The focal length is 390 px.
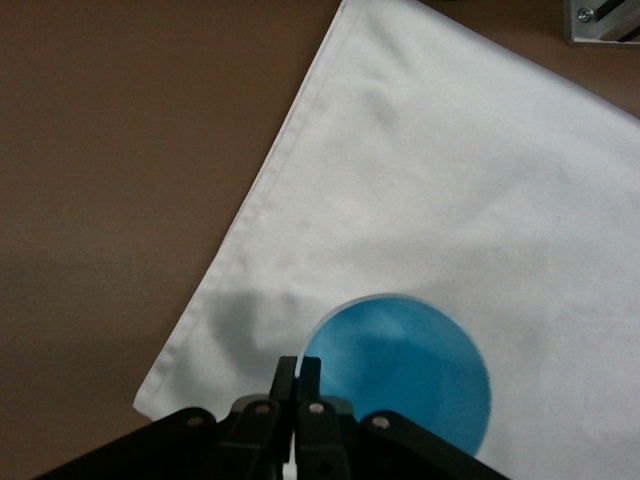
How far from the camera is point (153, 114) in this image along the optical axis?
273 millimetres

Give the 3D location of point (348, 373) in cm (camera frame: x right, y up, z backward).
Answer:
(1.4, -7.1, -21.3)

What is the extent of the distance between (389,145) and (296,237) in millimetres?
95

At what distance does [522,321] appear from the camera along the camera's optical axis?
0.929ft

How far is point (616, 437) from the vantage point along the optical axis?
0.283 meters

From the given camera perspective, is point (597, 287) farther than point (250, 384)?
Yes

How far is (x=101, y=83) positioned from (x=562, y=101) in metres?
0.338

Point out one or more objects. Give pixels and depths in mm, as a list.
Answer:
- blue cup (400, 375): 205 mm

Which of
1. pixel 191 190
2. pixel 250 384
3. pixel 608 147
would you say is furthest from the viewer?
pixel 608 147

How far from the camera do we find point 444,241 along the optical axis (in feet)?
0.923

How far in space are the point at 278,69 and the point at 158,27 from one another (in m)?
0.091

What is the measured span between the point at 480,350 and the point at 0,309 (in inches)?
13.06

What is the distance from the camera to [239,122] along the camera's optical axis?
27.7cm

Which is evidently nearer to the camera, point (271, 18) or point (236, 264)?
point (236, 264)

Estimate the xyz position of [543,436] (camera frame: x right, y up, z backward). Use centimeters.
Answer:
(15.9, -13.9, -27.8)

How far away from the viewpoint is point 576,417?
281mm

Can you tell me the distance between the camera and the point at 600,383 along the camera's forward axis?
285 mm

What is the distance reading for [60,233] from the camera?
26.3cm
